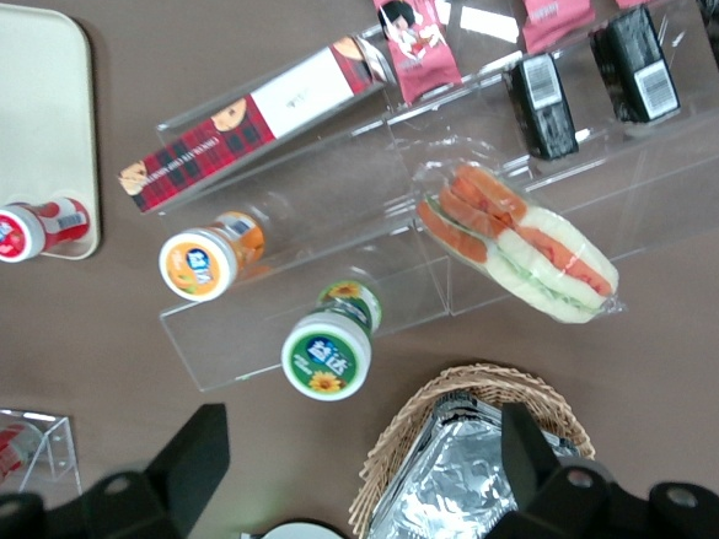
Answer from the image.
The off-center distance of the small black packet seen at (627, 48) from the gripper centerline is 15.8 cm to the right.
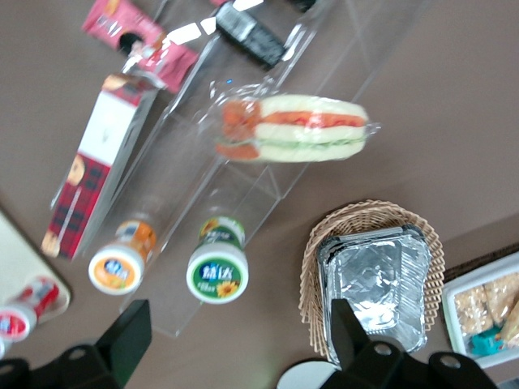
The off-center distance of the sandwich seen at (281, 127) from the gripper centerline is 2.3 cm to the right.
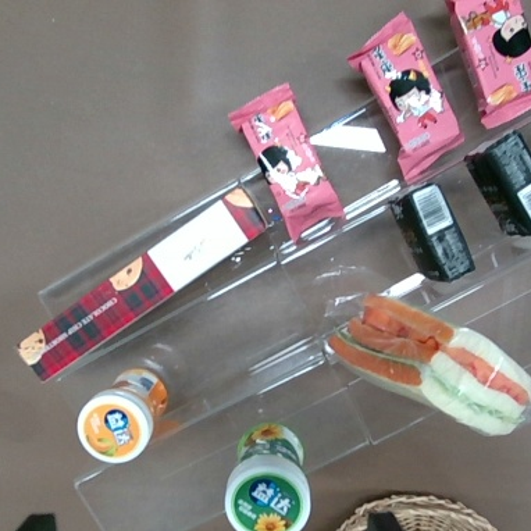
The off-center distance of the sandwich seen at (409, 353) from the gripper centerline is 10.0 cm to the right.
